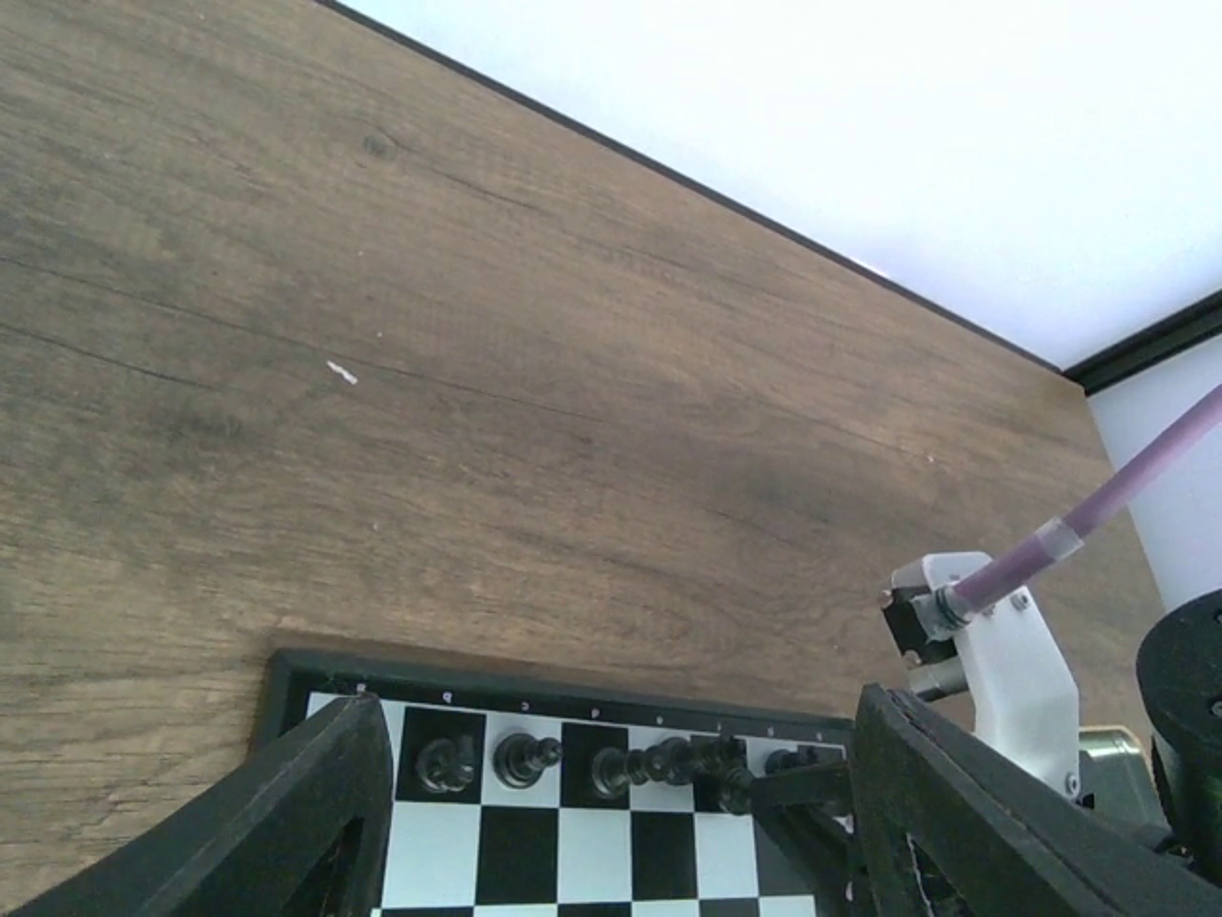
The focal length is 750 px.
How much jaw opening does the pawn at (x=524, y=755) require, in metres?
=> 0.019 metres
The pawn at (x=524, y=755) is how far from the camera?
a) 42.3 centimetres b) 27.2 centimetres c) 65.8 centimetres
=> b)
